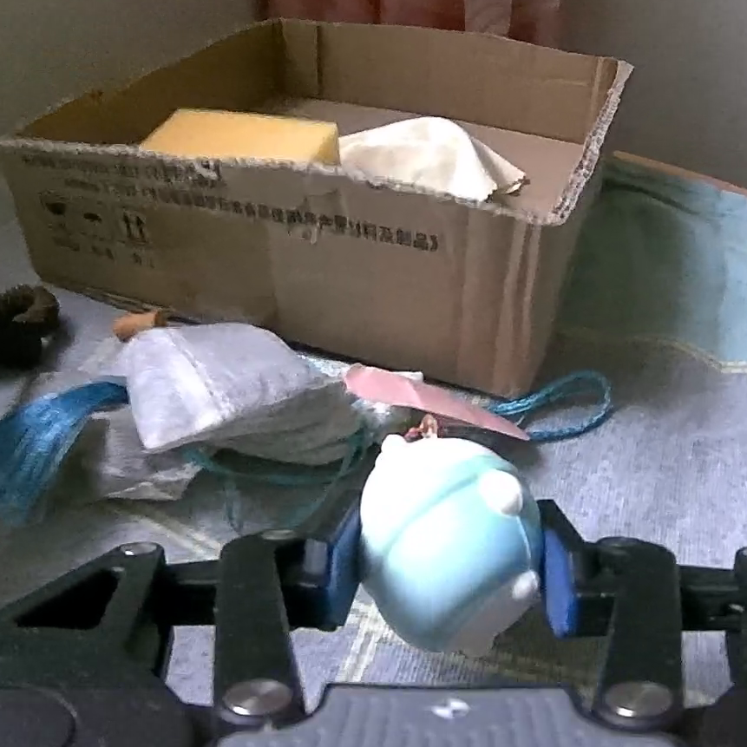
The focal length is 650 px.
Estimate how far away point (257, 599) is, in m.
0.077
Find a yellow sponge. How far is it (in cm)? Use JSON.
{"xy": [190, 132], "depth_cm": 30.3}
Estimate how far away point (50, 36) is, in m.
0.429
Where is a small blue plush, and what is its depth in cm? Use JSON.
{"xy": [450, 523], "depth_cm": 11.6}
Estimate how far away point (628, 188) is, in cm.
38.9
